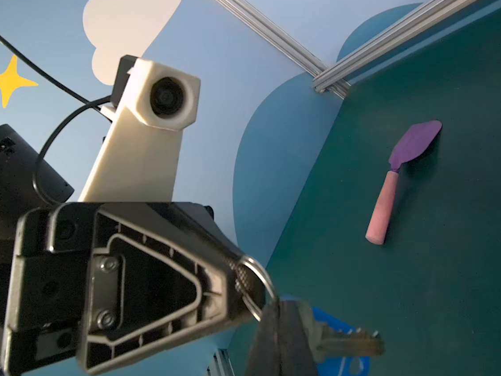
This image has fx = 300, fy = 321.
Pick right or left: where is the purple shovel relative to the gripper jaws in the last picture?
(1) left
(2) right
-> 2
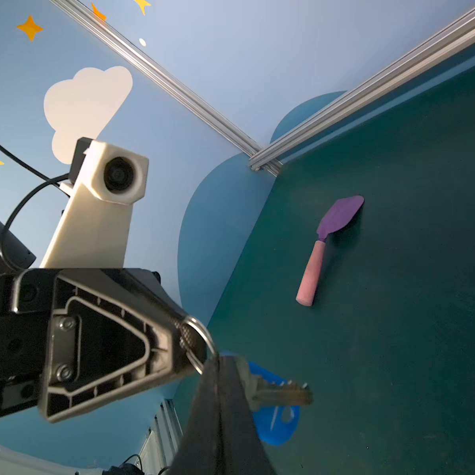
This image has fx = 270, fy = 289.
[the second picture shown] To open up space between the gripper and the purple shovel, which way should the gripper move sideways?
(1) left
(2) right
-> 1
